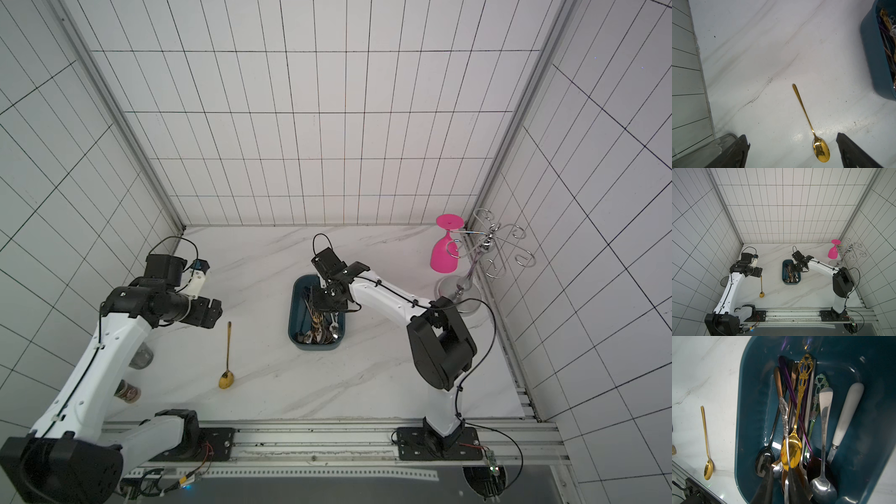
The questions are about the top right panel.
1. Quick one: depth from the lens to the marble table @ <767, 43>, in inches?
11.2 inches
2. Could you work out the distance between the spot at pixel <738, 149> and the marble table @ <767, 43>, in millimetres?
262 millimetres
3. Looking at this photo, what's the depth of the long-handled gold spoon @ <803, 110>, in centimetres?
26.7 centimetres
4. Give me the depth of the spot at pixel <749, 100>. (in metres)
0.289 metres
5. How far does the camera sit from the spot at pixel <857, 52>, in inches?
9.9 inches
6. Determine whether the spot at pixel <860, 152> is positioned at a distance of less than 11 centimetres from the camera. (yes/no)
yes
